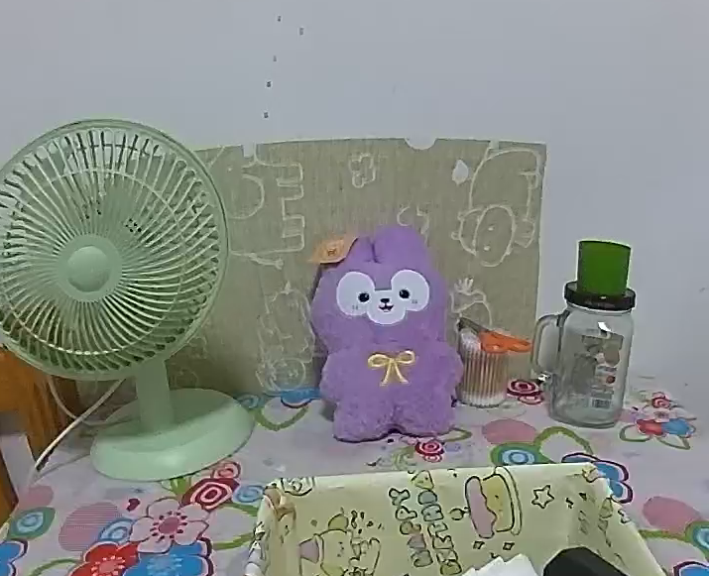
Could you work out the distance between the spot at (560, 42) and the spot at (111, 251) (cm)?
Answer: Approximately 51.0 centimeters
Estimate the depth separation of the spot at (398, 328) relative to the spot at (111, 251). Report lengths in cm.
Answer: Approximately 14.5 centimeters
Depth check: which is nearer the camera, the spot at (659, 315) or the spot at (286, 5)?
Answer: The spot at (286, 5)
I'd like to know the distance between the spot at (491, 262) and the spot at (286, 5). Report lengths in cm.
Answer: Approximately 37.2 centimeters
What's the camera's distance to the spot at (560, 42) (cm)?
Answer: Approximately 62.9 centimeters
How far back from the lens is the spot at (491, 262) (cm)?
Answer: Approximately 68.8 centimeters
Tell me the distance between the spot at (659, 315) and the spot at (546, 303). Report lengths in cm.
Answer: Approximately 15.6 centimeters
